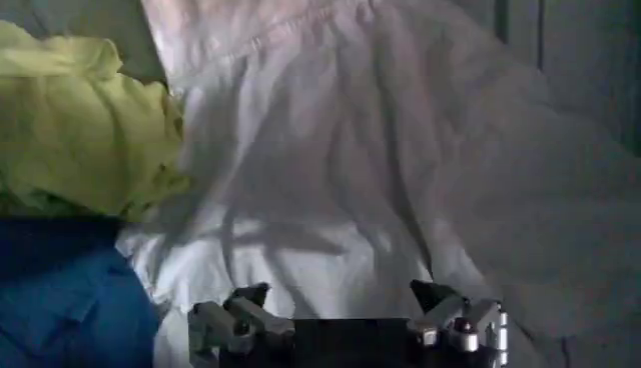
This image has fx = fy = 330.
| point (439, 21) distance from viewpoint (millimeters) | 270 |
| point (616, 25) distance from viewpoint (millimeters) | 250 |
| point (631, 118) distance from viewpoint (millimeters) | 246 |
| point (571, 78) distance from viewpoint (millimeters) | 256 |
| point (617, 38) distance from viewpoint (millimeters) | 250 |
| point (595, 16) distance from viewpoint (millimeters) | 253 |
